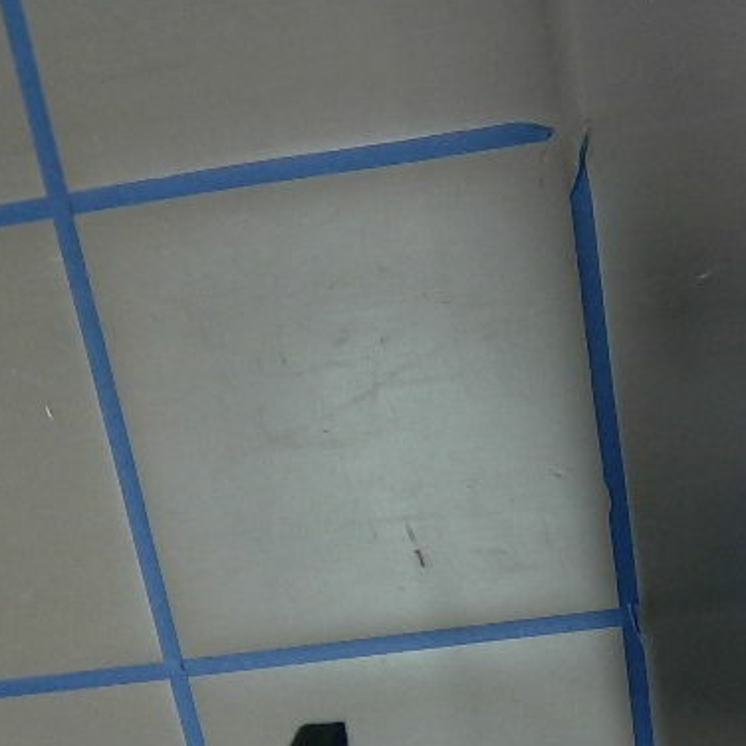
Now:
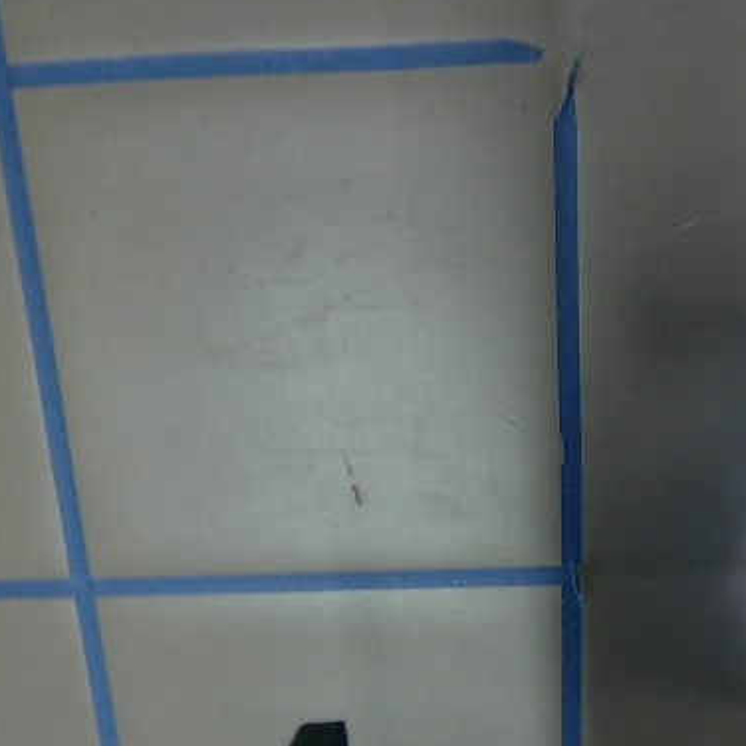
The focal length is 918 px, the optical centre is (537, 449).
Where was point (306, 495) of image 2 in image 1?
[372, 561]
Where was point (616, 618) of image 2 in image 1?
[675, 652]
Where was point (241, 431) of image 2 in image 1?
[306, 508]
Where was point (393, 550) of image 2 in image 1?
[458, 606]
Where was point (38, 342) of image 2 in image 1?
[116, 444]
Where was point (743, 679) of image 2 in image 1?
out of view
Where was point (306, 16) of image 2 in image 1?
[334, 125]
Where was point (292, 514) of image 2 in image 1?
[361, 581]
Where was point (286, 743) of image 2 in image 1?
out of view
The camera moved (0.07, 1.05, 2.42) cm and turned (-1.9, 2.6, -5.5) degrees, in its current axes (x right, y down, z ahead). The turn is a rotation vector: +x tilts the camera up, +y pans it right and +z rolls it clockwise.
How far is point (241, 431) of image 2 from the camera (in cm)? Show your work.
Same point in image 1: (306, 508)
Lens distortion: small
Corrected for the turn = (306, 508) rotated by (1.9, -2.6, 5.5) degrees = (258, 453)
Shift in y = 453 - 431 = 22 px
Pixels from centre = 453 - 449 = 4 px
Depth = (focal length × move down - pixels from centre × move ahead) / shift = (918 × 1.05 - 4 × 2.42) / 22 = (963.9 - 9.68) / 22 = 954.22 / 22 = 43.4 cm
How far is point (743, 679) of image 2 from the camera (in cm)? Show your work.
Same point in image 1: out of view, so can't triangulate
Depth ≈ 45.8 cm
